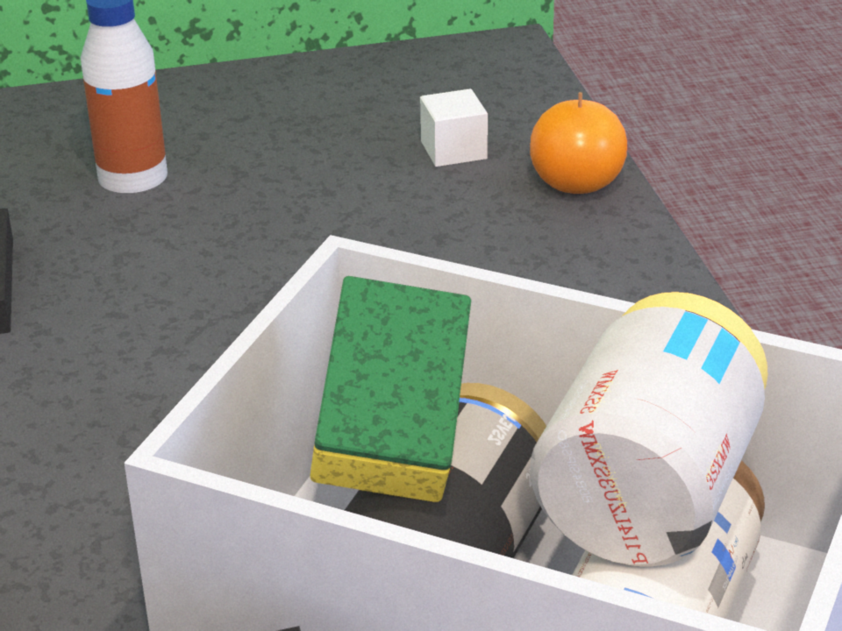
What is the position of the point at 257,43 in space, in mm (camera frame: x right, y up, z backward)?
(-126, 210, -1330)

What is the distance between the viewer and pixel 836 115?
8.963 feet

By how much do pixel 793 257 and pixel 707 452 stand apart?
1.731m

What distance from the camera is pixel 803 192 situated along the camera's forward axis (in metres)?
2.539

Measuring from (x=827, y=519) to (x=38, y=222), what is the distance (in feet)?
1.847

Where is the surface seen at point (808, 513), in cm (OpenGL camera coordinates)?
(19.1, -9.8, -85.2)

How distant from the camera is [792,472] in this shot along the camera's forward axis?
843 mm

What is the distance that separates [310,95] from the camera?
1282mm

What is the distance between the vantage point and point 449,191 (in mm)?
1164

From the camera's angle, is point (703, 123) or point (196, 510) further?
point (703, 123)

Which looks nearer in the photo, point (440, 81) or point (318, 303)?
point (318, 303)

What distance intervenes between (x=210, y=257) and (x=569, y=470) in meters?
0.433

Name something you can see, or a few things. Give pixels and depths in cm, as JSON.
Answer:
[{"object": "cube", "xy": [453, 127], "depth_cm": 117.7}, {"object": "bottle", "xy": [122, 99], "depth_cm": 113.1}]

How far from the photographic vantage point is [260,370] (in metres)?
0.831

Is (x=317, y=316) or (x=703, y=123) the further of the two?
(x=703, y=123)

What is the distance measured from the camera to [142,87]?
1133 millimetres

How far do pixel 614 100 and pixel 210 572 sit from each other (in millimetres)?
2117

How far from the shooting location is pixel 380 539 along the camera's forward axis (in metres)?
0.705
